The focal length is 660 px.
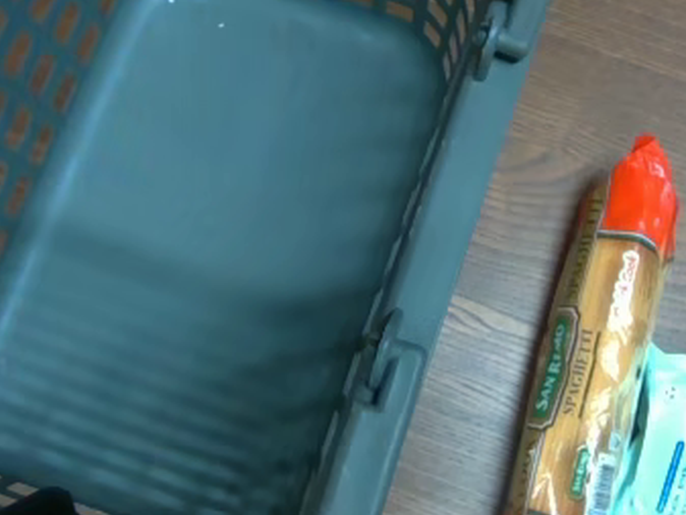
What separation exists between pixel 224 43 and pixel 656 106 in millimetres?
313

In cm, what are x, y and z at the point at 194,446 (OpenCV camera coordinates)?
(-9.2, 11.9, 42.1)

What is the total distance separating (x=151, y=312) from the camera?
44.1cm

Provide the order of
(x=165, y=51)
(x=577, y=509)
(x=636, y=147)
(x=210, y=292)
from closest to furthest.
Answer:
(x=577, y=509)
(x=636, y=147)
(x=210, y=292)
(x=165, y=51)

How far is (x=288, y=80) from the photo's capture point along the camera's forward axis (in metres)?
0.466

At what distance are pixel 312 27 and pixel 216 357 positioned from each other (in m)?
0.235

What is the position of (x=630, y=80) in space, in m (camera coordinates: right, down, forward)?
(0.213, -0.132, 0.475)

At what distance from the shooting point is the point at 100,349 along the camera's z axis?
438 millimetres

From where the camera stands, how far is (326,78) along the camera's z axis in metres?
0.464

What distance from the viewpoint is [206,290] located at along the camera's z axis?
441mm

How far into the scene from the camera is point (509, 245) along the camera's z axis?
0.456 metres

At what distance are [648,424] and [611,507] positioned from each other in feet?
0.189

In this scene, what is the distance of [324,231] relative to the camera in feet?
1.452

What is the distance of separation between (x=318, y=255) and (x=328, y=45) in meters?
0.148

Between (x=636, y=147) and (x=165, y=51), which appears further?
(x=165, y=51)

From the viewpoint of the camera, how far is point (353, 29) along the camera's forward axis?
0.469 metres

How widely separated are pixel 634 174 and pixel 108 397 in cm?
36.0

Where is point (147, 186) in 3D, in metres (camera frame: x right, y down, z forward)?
(-0.127, -0.046, 0.458)

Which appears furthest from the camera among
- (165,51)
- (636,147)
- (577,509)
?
(165,51)

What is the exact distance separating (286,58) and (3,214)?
20.5 cm

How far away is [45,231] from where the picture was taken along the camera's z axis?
45.5 cm

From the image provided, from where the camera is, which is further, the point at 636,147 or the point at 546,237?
the point at 546,237

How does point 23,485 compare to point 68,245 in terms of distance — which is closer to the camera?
point 23,485
